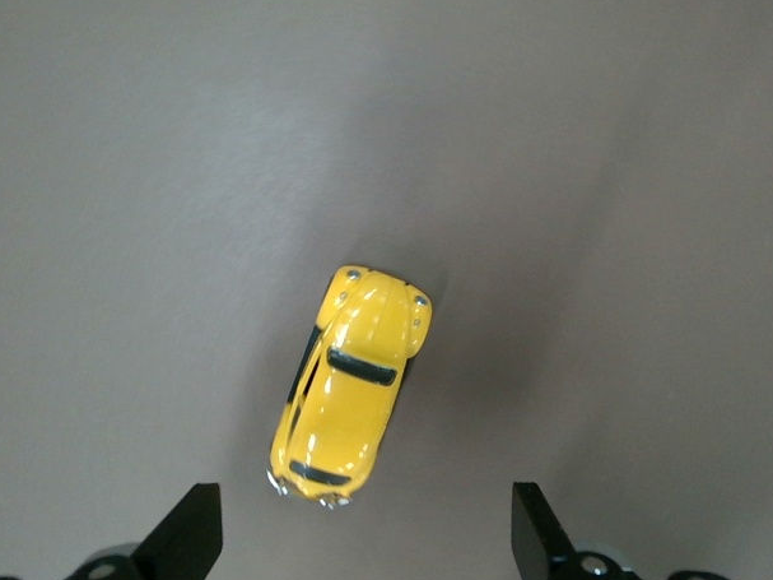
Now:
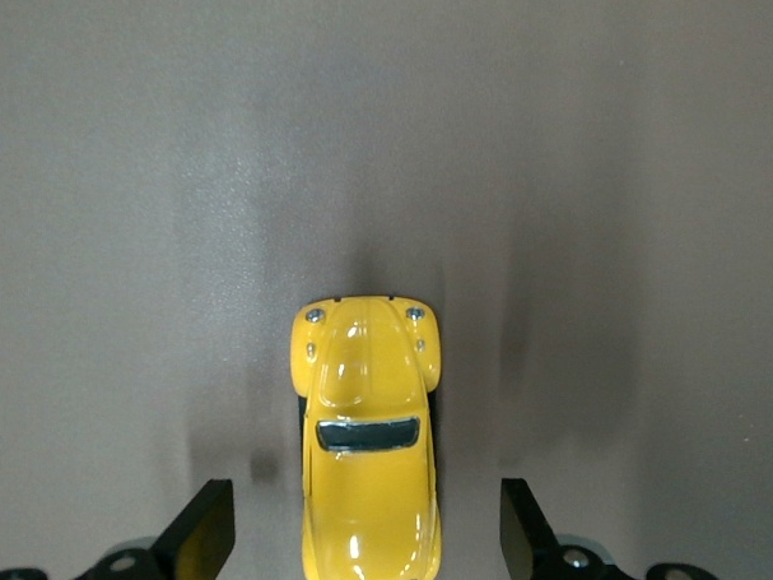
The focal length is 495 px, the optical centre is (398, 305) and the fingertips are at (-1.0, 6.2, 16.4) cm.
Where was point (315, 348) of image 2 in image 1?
[346, 297]
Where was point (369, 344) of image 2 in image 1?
[384, 309]
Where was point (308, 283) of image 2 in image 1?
[353, 250]
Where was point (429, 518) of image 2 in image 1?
[375, 444]
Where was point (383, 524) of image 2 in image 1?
[342, 431]
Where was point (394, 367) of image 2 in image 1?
[393, 331]
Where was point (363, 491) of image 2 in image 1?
[341, 403]
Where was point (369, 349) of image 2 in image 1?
[382, 313]
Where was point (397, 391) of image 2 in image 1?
[390, 348]
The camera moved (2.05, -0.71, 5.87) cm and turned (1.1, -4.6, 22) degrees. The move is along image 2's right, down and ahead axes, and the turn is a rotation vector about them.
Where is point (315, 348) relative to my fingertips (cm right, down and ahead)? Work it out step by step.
In image 1: (346, 297)
Lens distortion: small
Corrected for the turn = (346, 297) rotated by (-1.1, 4.6, -22) degrees = (388, 319)
Parallax in x = 388 - 315 = 73 px
Pixels from centre = 388 - 398 = -10 px
Depth = (focal length · move right - pixels from centre · move ahead) / parallax = (495 · 2.05 - (-10) · 5.87) / 73 = (1014.75 - (-58.7)) / 73 = 1073.45 / 73 = 14.7 cm
Right of the camera = (x - centre x) · depth / focal length = (315 - 398) · 14.7 / 495 = -2.5 cm
Down from the camera = (y - centre y) · depth / focal length = (348 - 305) · 14.7 / 495 = 1.3 cm
From the fingertips = (right, down, depth) - fingertips = (-2.5, 1.3, 14.7) - (-1.0, 6.2, 16.4) = (-1.5, -4.9, -1.7) cm
Between the fingers? no
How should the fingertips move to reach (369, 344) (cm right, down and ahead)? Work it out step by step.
In image 1: (384, 309)
Lens distortion: small
Corrected for the turn = (384, 309) rotated by (-1.1, 4.6, -22) degrees = (427, 316)
Parallax in x = 427 - 369 = 58 px
Pixels from centre = 427 - 398 = 29 px
Depth = (focal length · move right - pixels from centre · move ahead) / parallax = (495 · 2.05 - 29 · 5.87) / 58 = (1014.75 - 170.23) / 58 = 844.52 / 58 = 14.6 cm
Right of the camera = (x - centre x) · depth / focal length = (369 - 398) · 14.6 / 495 = -0.9 cm
Down from the camera = (y - centre y) · depth / focal length = (344 - 305) · 14.6 / 495 = 1.2 cm
From the fingertips = (right, down, depth) - fingertips = (-0.9, 1.2, 14.6) - (-1.0, 6.2, 16.4) = (0.1, -5.0, -1.8) cm
Between the fingers? no
